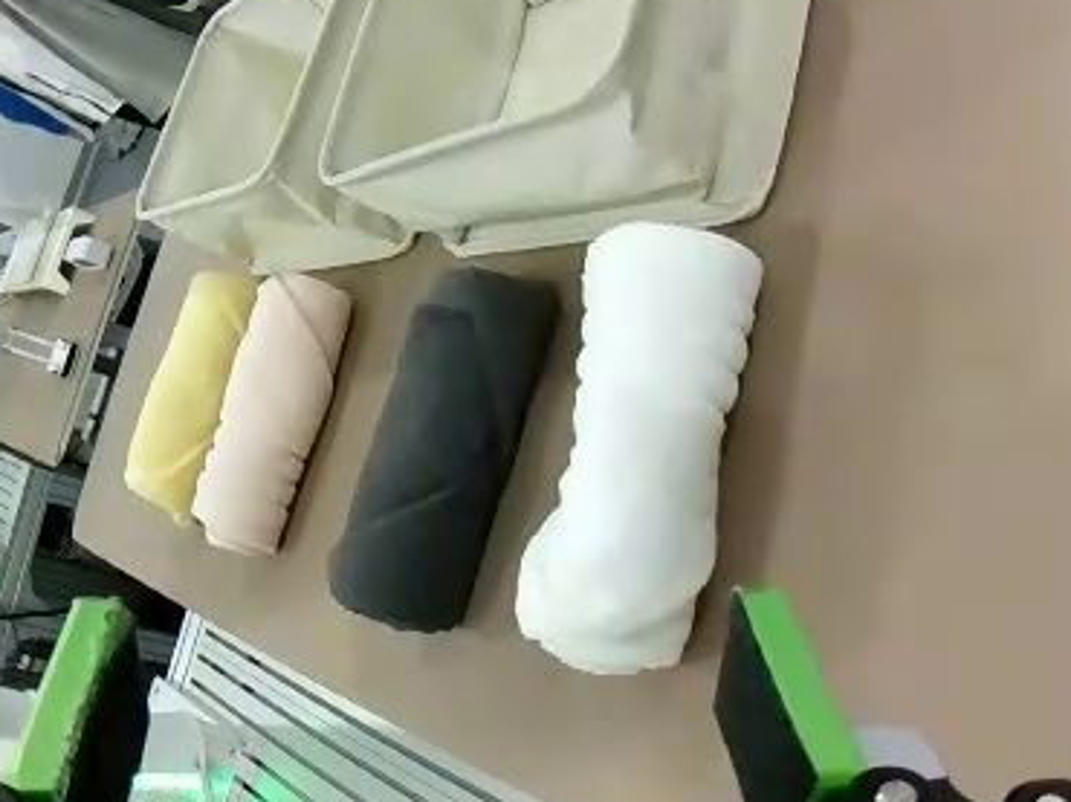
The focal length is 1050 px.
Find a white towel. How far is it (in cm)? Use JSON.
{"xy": [641, 438], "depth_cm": 45.7}
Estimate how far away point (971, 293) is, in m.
0.42
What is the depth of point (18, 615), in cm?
201.4
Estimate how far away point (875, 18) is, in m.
0.51
